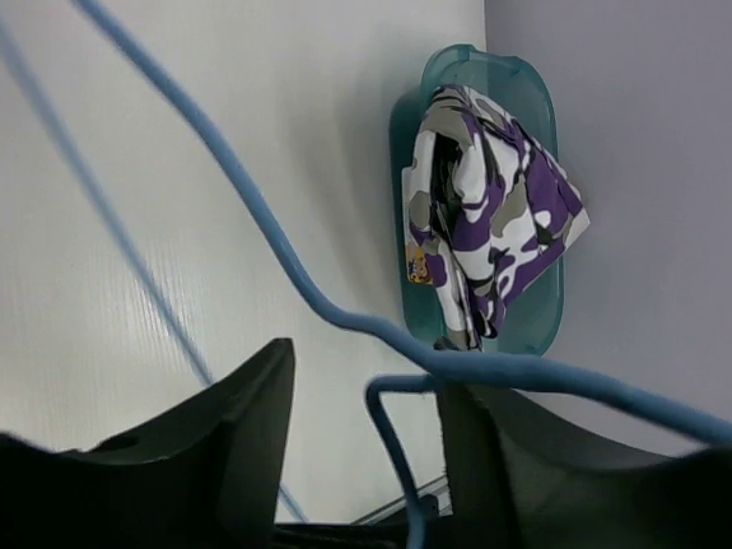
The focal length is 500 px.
Report the point-to-point distance between point (674, 167) and the teal basket at (541, 330). Use cm. No need to be exact. Number only.

25

I want the one farther from the camera, the teal basket at (541, 330) or point (175, 334).

teal basket at (541, 330)

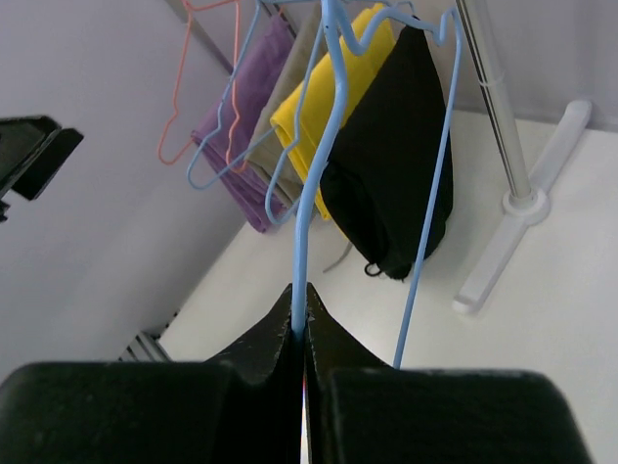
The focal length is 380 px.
Report the point-to-point distance between point (484, 234) and point (26, 237). Use cm. No need to be exact. Number only.

75

I want the one farther from the camera, point (555, 354) or point (484, 234).

point (484, 234)

